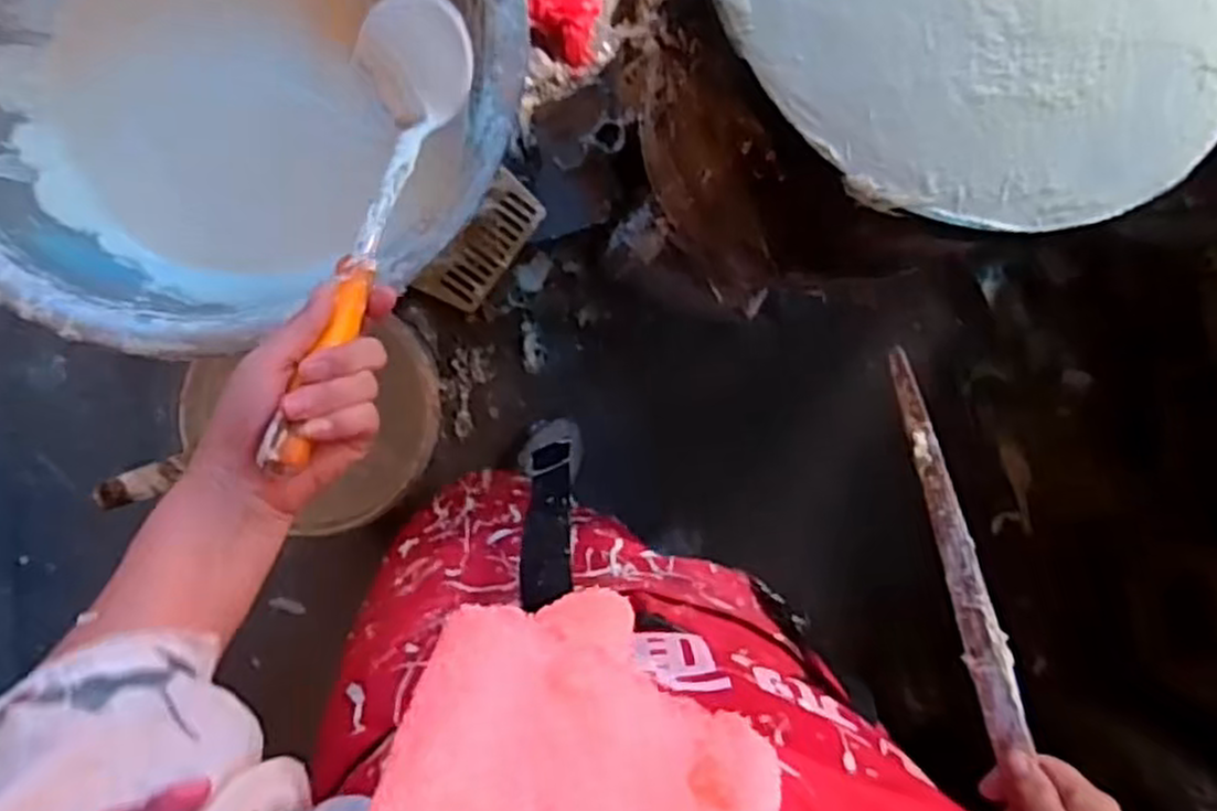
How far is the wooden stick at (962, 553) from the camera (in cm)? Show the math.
Opposite edges: (890, 349), (1020, 754)
Physical size ≈ 32.4 cm
Apparent size = √((1020 − 890)² + (754 − 349)²) = 425 px
Focal length ≈ 840 px
Depth = focal length × physical size ÷ apparent size = 840 × 32.4 ÷ 425 = 64.0 cm
